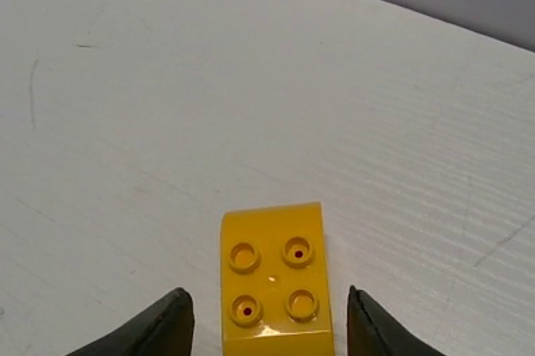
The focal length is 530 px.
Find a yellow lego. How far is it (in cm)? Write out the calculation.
Position in the image: (277, 317)
Edge pixels: (222, 309), (328, 299)
Span in pixels = sqrt((328 - 222)^2 + (309 - 299)^2) = 106 px
Physical span ≈ 3.1 cm
Depth = focal length * physical span / span in pixels = 530 * 3.1 / 106 = 15.5 cm
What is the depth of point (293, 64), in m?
0.232
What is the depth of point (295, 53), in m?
0.234
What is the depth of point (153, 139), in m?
0.225
